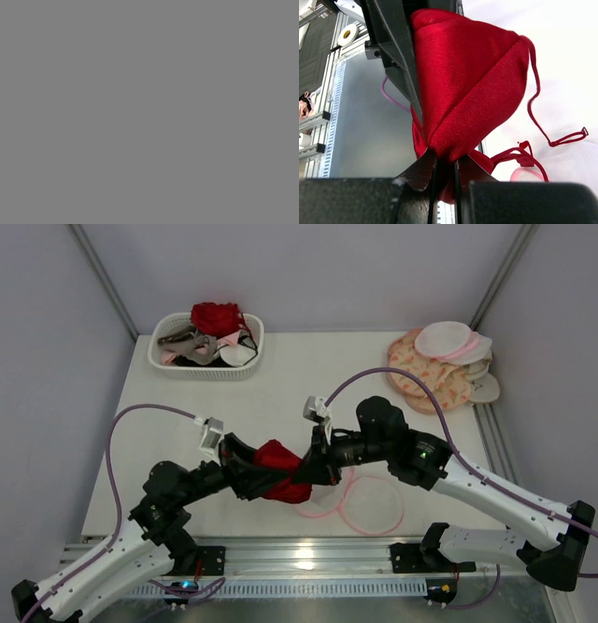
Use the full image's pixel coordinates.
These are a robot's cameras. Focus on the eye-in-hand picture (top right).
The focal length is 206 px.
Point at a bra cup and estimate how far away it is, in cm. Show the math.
Position in the image: (465, 80)
Edges: (419, 85), (526, 84)
Apparent size = √((526 - 419)² + (85 - 84)²) = 107 px
Actual size ≈ 5.8 cm
Distance = focal length × actual size / apparent size = 206 × 5.8 / 107 = 11.2 cm
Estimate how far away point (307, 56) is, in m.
2.78
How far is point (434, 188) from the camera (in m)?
0.09
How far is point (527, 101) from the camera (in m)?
0.42
